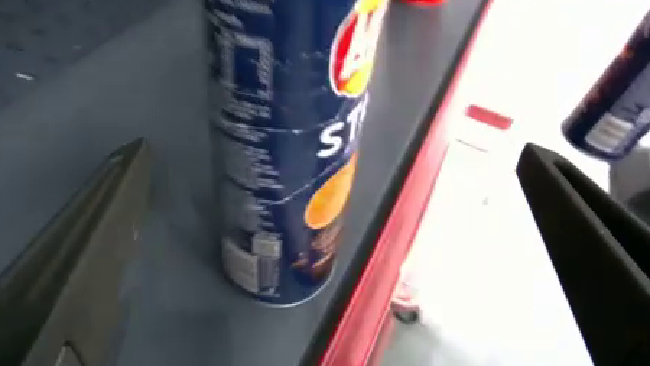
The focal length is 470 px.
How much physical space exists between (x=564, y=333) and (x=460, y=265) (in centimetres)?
32.0

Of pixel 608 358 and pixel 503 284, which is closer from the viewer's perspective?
pixel 608 358

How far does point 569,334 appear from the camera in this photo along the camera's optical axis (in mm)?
1319

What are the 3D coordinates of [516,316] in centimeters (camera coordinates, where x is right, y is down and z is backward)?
(52.9, 36.8, -133.6)

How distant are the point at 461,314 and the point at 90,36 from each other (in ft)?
3.87

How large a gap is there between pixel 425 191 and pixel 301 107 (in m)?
0.21

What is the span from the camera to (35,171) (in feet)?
1.02

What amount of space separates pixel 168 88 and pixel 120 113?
0.04 meters

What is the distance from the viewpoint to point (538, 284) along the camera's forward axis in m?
1.41

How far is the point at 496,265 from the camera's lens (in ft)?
4.68

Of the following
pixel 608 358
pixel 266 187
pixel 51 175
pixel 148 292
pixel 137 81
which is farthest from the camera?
pixel 137 81

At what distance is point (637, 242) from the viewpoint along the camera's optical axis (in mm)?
95

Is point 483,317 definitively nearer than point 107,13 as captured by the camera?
No

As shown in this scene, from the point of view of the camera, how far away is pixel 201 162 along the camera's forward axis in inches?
12.99

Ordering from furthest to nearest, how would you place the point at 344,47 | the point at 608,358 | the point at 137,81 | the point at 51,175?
1. the point at 137,81
2. the point at 51,175
3. the point at 344,47
4. the point at 608,358

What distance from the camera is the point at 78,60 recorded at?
0.40 metres

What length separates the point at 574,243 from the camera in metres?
0.10

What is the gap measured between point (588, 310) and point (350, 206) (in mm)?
215

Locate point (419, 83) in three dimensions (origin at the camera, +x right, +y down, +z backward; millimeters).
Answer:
(83, -87, -418)

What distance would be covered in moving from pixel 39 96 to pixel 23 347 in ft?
1.18

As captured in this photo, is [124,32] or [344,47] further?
[124,32]

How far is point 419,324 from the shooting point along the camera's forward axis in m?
1.27

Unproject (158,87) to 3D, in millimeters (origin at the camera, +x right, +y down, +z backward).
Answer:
(-138, -79, -385)
